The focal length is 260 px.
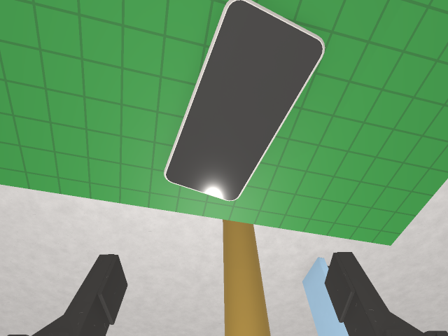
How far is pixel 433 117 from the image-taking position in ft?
0.651

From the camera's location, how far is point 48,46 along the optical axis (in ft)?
0.549

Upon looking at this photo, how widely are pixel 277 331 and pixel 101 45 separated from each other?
207.1cm

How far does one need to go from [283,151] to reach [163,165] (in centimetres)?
10.1

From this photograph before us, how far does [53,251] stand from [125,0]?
58.76 inches

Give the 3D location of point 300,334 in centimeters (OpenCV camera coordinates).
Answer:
(53.6, 116.3, 180.6)

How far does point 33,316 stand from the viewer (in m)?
1.627

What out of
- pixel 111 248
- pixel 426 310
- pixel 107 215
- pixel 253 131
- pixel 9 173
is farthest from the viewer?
pixel 426 310

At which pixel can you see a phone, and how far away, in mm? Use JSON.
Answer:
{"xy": [241, 99], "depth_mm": 180}

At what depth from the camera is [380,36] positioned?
0.549 feet

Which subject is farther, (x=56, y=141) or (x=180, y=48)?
(x=56, y=141)

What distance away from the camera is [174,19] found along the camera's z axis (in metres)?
0.160

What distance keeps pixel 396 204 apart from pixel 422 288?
176.8 cm

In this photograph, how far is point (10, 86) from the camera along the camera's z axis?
0.181 m

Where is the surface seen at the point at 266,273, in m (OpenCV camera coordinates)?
(0.235, 0.587, 1.429)

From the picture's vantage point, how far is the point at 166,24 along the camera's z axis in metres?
0.162

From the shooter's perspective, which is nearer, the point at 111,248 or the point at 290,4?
the point at 290,4

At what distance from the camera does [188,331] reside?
1760 millimetres
